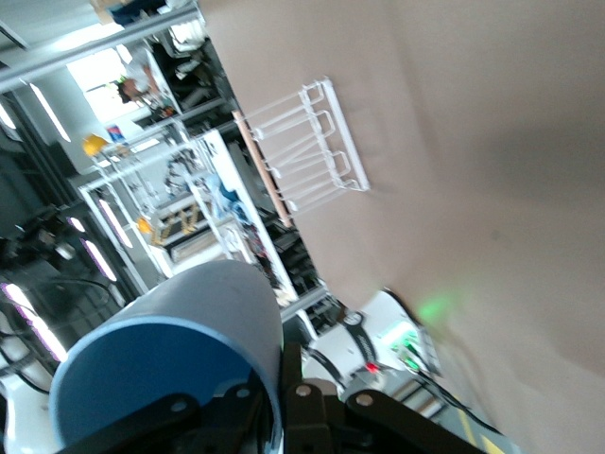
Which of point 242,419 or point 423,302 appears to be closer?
point 242,419

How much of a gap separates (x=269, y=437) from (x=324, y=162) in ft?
2.63

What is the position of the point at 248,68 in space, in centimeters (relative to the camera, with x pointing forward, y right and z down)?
(110.8, -17.3, -48.6)

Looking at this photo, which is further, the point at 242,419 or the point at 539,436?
the point at 539,436

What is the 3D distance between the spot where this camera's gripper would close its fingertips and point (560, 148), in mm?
343

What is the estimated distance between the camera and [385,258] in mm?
865

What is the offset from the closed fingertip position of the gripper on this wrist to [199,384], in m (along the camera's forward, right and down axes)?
(0.034, -0.046, 0.025)

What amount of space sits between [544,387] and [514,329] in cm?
10.0

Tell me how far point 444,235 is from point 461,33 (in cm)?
31.1

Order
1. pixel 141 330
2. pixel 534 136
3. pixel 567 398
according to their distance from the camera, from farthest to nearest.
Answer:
pixel 567 398, pixel 534 136, pixel 141 330

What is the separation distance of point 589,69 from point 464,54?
0.426 ft

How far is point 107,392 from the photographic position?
159 millimetres

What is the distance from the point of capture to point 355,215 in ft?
2.95

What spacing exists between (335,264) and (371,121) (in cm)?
74.3

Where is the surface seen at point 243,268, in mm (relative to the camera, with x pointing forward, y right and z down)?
(191, -32, 21)

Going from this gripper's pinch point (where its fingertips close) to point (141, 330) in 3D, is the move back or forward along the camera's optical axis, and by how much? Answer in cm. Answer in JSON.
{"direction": "forward", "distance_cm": 2.2}

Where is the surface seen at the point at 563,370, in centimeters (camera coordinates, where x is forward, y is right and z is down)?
(49.0, 35.0, 19.2)

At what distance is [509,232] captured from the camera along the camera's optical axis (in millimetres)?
461

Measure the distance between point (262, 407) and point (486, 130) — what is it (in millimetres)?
409

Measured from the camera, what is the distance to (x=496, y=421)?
74.7cm

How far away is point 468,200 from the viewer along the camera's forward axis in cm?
50.1

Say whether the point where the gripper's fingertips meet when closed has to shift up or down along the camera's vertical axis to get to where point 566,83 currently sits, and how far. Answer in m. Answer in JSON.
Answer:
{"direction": "up", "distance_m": 0.185}

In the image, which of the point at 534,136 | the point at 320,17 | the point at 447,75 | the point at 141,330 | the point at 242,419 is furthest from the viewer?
the point at 320,17

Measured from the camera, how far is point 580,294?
1.335 ft

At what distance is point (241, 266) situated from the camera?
0.19 metres

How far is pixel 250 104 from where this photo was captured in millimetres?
1286

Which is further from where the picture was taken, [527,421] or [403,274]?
[403,274]
